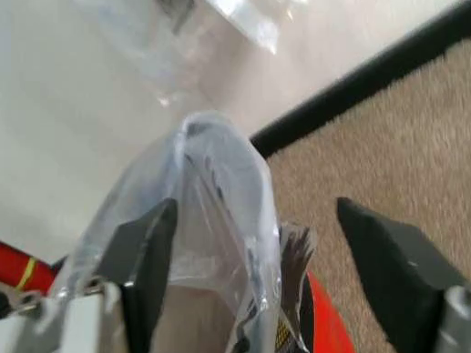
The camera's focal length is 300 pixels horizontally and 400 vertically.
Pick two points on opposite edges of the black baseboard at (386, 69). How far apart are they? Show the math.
Physical size ≈ 4.0 cm
Opposite edges: (379, 56), (393, 80)
Size in pixels = sqrt((393 - 379)^2 + (80 - 56)^2) = 28 px
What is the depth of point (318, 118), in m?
0.50
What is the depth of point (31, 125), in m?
0.52
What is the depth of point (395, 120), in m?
0.43
